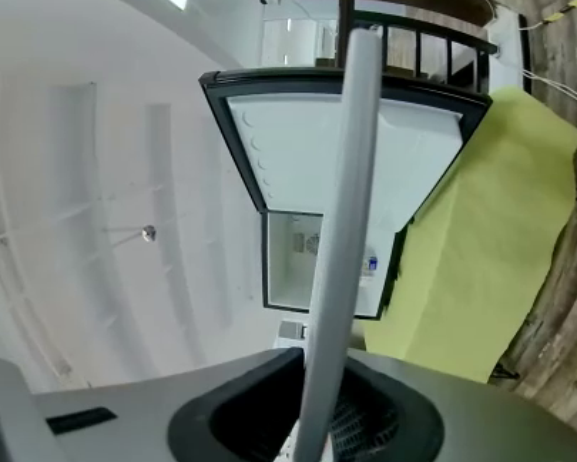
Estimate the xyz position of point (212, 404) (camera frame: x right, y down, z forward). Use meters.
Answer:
(-0.025, 0.054, 0.056)

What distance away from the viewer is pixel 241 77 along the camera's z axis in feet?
0.825

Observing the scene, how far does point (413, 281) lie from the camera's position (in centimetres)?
53.1

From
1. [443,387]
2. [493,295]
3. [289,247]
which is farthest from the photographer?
[289,247]

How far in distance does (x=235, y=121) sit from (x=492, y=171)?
0.501 meters

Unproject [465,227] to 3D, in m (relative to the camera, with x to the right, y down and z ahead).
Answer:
(0.375, -0.010, 0.371)

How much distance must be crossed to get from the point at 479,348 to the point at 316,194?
664 mm

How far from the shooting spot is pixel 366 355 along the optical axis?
8.2cm

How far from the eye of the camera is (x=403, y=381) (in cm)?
6.1

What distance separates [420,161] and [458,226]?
0.634 ft

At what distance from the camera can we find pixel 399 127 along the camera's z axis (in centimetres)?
24.7

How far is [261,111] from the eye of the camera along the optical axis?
0.989 feet

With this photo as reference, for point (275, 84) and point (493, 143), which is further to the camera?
point (493, 143)

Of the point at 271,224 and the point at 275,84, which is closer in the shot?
the point at 275,84

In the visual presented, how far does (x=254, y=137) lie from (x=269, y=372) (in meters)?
0.370

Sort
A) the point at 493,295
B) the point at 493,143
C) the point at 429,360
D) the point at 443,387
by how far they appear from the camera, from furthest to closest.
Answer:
the point at 429,360
the point at 493,295
the point at 493,143
the point at 443,387

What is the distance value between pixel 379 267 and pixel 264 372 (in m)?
0.751

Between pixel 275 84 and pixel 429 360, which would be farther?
pixel 429 360

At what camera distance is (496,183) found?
32.4 centimetres

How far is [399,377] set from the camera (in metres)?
0.064

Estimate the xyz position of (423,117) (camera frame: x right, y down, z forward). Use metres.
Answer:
(0.174, -0.151, 0.231)

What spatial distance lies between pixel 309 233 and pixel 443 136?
27.28 inches

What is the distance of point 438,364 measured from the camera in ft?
1.569
